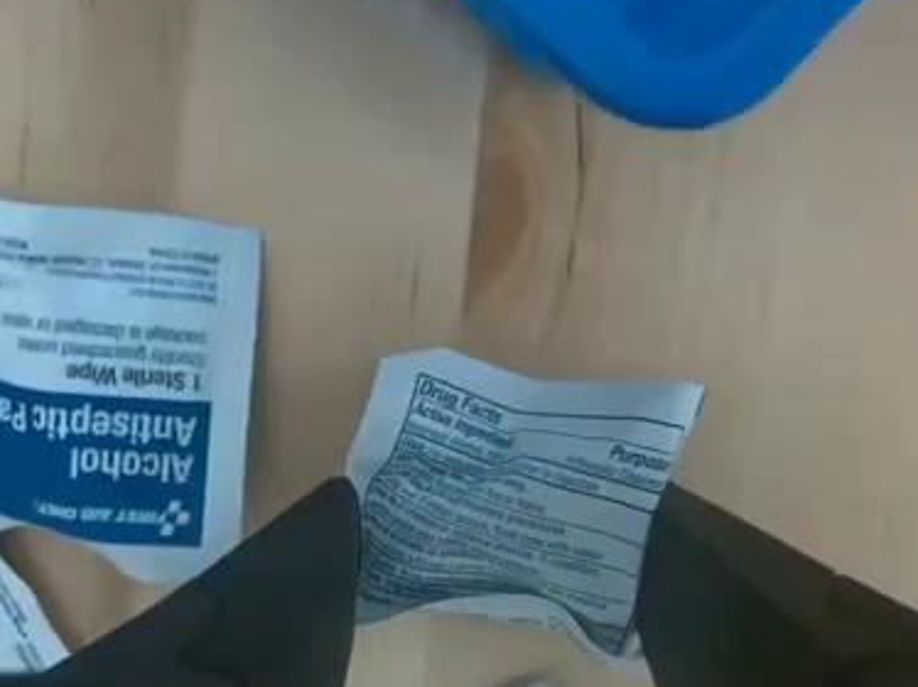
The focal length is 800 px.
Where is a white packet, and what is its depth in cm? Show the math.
Pixel: (99, 298)
Opposite edges: (80, 541), (106, 213)
Apparent size = √((106 − 80)² + (541 − 213)²) = 329 px
Actual size ≈ 4.5 cm
Distance from the camera = focal length × actual size ÷ apparent size = 800 × 4.5 ÷ 329 = 10.9 cm
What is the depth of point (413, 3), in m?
0.109
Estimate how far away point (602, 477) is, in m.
0.108
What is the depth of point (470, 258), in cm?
11.2
